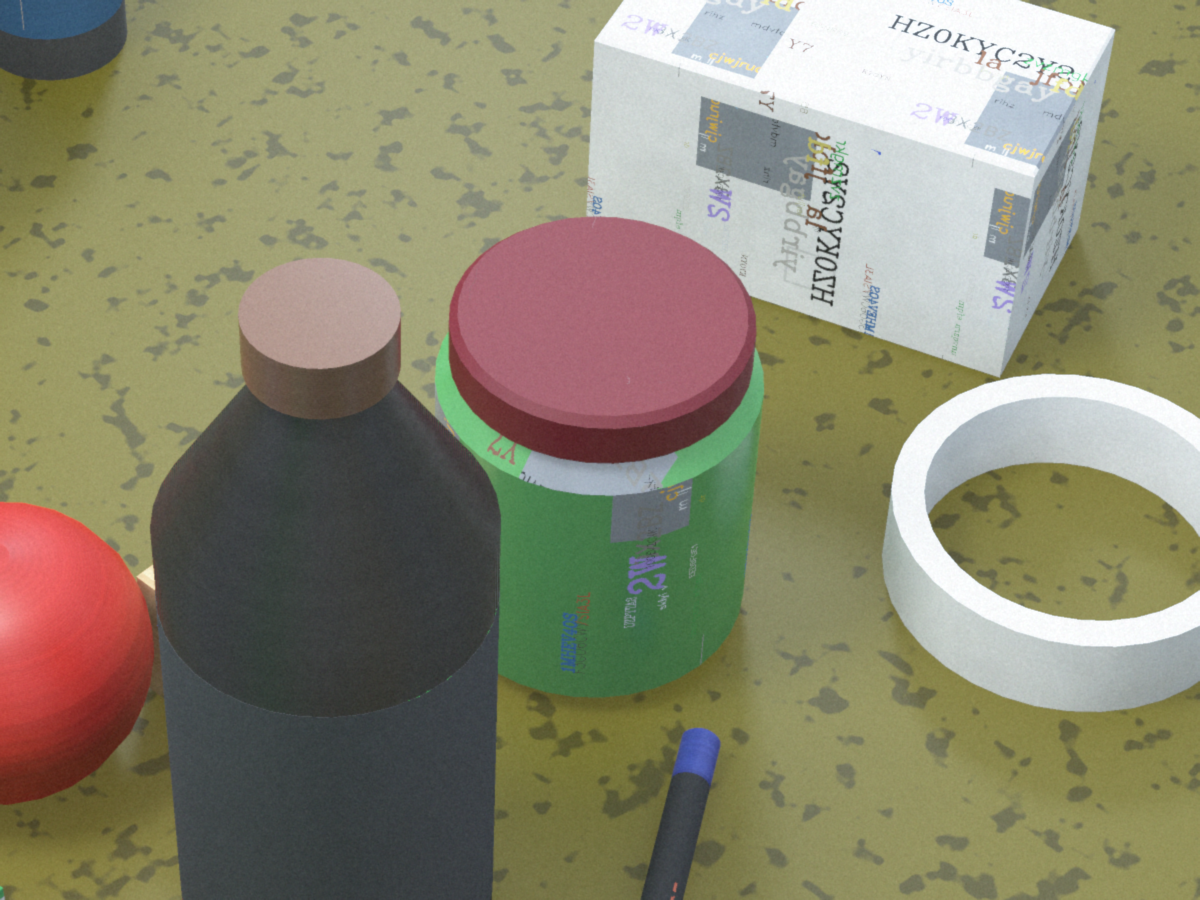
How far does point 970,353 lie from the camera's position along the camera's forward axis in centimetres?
86.9

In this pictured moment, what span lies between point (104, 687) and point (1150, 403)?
10.93 inches

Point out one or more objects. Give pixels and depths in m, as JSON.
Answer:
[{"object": "box", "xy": [858, 153], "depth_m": 0.839}, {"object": "jar", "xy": [608, 446], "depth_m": 0.724}]

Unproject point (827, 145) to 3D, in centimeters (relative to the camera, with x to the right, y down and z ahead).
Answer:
(5.8, -7.8, 84.2)

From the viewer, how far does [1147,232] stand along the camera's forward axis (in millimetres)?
914

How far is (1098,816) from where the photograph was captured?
30.26 inches

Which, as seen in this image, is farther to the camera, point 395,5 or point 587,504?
point 395,5

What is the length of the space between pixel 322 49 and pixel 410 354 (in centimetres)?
13.1

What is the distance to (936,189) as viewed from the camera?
0.836m

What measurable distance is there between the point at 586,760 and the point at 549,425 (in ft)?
0.311

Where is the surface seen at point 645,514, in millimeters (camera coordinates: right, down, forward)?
(10, 14, 737)

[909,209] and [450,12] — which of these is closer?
[909,209]

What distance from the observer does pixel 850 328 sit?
0.881 meters

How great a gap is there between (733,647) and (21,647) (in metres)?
0.180

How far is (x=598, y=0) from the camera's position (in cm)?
97.8

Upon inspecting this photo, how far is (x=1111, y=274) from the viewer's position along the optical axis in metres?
0.901

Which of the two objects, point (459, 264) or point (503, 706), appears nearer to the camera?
point (503, 706)

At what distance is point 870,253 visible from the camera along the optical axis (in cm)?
86.0
